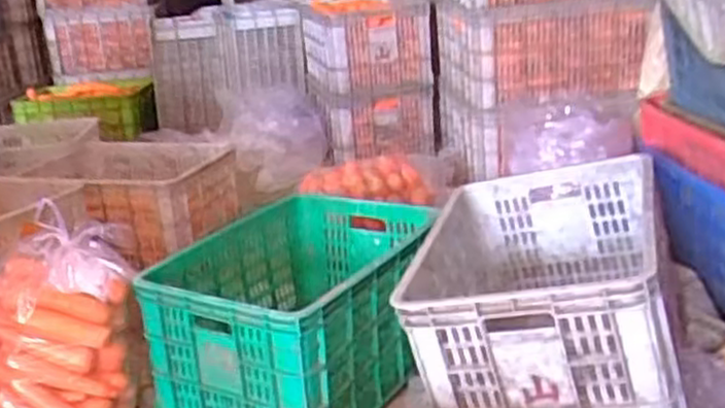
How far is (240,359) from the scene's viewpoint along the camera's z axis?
119.6 cm

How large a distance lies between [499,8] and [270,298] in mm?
1001

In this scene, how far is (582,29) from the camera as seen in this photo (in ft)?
6.913

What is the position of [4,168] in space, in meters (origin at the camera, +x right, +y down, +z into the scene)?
(-1.052, -0.103, 2.250)

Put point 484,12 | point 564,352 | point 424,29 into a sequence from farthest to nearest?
point 424,29 > point 484,12 > point 564,352

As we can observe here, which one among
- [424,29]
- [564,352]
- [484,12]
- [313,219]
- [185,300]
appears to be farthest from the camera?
[424,29]

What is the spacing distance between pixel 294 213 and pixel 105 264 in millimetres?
475

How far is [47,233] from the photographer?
1266mm

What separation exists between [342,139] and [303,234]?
94.4cm

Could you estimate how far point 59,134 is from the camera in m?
2.494

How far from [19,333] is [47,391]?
98 millimetres

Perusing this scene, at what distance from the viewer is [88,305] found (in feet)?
3.971

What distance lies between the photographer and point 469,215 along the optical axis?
60.77 inches

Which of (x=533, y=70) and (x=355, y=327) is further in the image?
(x=533, y=70)

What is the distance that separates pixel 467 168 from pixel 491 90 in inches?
9.89

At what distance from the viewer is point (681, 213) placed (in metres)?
1.527

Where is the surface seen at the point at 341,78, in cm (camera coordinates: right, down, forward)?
(-7.1, -40.3, 255.2)

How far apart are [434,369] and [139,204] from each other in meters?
0.983

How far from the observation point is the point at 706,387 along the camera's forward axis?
46.57 inches

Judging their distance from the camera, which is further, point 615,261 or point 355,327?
point 615,261

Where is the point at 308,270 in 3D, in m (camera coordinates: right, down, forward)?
(-0.117, 0.139, 1.684)

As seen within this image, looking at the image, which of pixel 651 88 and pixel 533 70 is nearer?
pixel 651 88

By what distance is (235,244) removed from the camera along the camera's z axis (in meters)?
1.482
